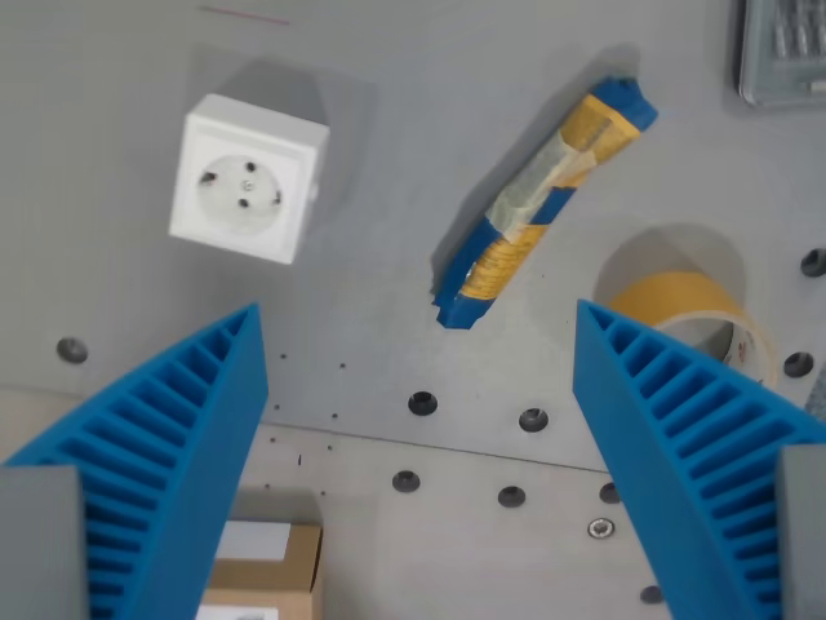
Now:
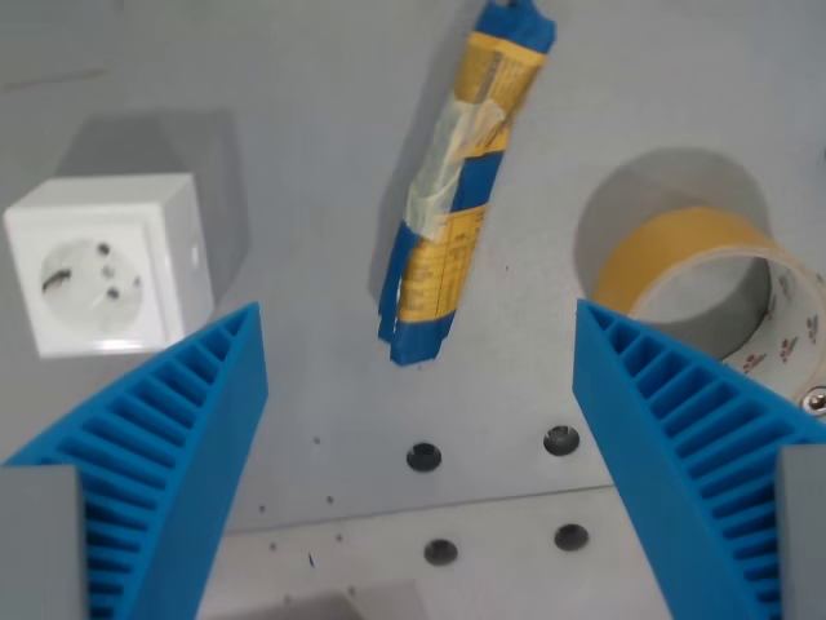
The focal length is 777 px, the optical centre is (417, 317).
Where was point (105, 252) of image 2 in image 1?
[251, 169]
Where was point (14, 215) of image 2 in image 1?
[197, 119]
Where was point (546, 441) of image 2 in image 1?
[521, 417]
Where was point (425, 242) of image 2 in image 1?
[503, 240]
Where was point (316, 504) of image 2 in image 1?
[323, 417]
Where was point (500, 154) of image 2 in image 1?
[572, 191]
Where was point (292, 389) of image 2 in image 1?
[340, 319]
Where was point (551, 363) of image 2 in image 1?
[548, 359]
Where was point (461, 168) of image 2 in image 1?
[548, 193]
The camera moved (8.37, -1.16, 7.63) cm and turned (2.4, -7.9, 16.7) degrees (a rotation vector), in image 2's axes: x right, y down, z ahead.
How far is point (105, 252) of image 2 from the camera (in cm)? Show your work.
Same point in image 1: (251, 169)
Lens distortion: small
Without the rotation = (251, 169) rotated by (-2.4, 7.9, -16.7) degrees = (330, 242)
Shift in x = 330 − 105 = 225 px
Pixels from centre = 330 − 417 = -87 px
Depth = (focal length × move right − pixels from centre × move ahead) / shift = (777 × 8.37 − (-87) × 7.63) / 225 = (6503.49 − (-663.81)) / 225 = 7167.3 / 225 = 31.9 cm
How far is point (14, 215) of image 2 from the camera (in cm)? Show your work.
Same point in image 1: (197, 119)
Lens distortion: small
Without the rotation = (197, 119) rotated by (-2.4, 7.9, -16.7) degrees = (268, 212)
Shift in x = 268 − 14 = 254 px
Pixels from centre = 268 − 417 = -149 px
Depth = (focal length × move right − pixels from centre × move ahead) / shift = (777 × 8.37 − (-149) × 7.63) / 254 = (6503.49 − (-1136.87)) / 254 = 7640.36 / 254 = 30.1 cm
